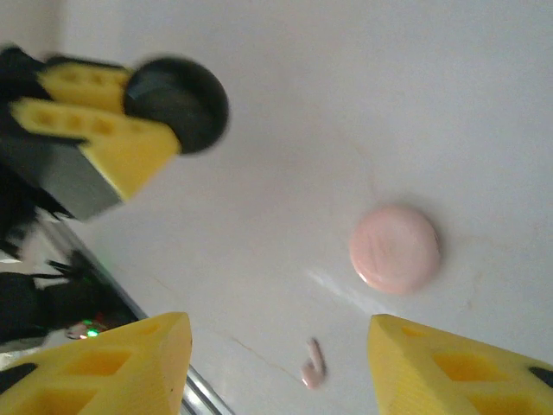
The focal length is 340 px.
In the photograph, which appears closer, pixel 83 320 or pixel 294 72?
pixel 294 72

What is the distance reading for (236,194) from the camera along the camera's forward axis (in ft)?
0.947

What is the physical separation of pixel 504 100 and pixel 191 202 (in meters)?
0.260

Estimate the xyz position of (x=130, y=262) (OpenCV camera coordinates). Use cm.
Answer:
(-18.1, 6.9, 42.3)

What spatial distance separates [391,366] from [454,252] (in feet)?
0.411

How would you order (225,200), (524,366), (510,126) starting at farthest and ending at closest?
1. (225,200)
2. (510,126)
3. (524,366)

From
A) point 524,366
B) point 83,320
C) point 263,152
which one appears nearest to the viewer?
point 524,366

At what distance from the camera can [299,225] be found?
24.6 centimetres

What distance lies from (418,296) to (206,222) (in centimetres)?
19.4

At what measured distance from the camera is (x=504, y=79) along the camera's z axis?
0.532ft

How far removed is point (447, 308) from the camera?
7.22 inches

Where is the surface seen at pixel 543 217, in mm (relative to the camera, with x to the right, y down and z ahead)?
(124, 5, 155)

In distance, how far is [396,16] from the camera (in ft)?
0.637

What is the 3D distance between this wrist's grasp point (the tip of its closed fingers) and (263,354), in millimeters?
202

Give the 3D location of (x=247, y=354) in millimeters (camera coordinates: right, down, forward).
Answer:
(-23, 126, 289)

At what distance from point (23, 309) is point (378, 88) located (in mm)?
442

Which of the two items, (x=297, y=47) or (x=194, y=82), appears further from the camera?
(x=297, y=47)

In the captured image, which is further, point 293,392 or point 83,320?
point 83,320

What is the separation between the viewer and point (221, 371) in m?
0.314

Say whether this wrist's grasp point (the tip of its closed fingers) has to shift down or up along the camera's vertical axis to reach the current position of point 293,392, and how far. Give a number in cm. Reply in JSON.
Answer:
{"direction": "down", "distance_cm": 10.7}

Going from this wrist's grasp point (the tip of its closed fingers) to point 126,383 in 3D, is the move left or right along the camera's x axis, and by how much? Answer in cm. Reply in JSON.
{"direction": "left", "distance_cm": 2.7}

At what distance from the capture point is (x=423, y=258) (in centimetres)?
17.3

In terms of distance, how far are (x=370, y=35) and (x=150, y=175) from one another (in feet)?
0.505

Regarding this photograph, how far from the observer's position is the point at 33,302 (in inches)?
15.76

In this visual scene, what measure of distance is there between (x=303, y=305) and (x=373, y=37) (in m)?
0.184

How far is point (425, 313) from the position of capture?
0.191m

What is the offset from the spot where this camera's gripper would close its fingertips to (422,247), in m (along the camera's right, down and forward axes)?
(0.074, -0.013, 0.080)
